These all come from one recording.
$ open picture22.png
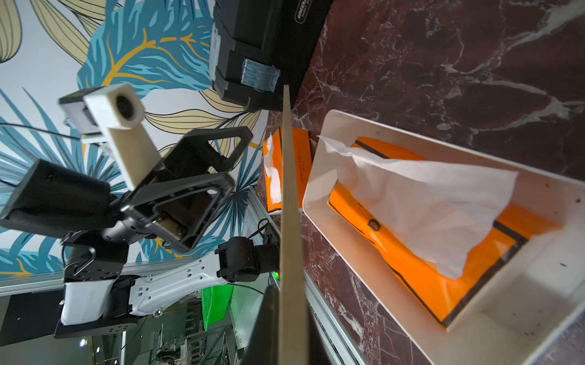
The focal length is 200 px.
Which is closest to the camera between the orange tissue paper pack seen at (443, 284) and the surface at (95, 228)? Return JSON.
{"estimate": "orange tissue paper pack seen at (443, 284)"}

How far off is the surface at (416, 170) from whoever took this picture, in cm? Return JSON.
{"estimate_cm": 15}

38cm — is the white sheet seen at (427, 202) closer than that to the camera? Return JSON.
{"estimate": true}

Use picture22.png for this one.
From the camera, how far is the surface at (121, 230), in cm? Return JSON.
{"estimate_cm": 24}

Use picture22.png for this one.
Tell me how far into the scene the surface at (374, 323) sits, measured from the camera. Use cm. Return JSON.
{"estimate_cm": 29}

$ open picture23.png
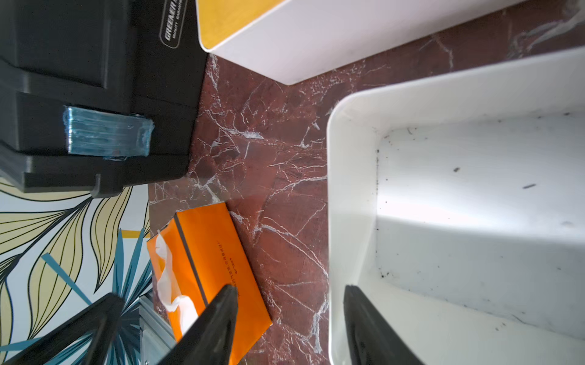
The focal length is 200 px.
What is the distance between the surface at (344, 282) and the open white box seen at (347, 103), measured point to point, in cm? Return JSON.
{"estimate_cm": 9}

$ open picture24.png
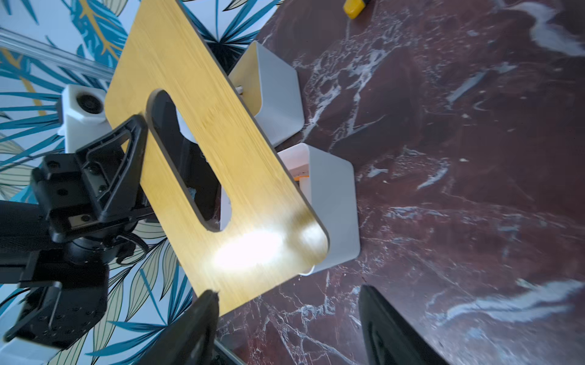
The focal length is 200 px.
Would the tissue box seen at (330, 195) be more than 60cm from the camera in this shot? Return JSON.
{"estimate": false}

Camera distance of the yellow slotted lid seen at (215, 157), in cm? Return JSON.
{"estimate_cm": 14}

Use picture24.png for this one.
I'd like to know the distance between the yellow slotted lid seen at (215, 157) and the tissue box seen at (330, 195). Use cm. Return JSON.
{"estimate_cm": 13}

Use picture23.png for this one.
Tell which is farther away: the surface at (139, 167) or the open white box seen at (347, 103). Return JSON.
{"estimate": "surface at (139, 167)"}

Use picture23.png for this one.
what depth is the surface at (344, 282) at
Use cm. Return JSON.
{"estimate_cm": 12}

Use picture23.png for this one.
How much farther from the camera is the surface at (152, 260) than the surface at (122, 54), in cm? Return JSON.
{"estimate_cm": 5}

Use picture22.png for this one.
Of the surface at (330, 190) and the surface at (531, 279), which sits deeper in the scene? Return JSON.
{"estimate": "surface at (330, 190)"}

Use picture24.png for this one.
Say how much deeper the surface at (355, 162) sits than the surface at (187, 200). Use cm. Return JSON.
{"estimate_cm": 12}

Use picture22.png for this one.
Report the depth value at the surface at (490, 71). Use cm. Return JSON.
{"estimate_cm": 19}

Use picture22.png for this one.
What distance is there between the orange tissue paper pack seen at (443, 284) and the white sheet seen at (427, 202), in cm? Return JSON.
{"estimate_cm": 5}

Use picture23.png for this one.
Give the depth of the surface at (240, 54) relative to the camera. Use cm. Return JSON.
{"estimate_cm": 15}

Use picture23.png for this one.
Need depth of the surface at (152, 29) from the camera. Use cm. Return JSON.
{"estimate_cm": 22}

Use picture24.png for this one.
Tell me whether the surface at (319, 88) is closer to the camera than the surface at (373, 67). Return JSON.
{"estimate": false}

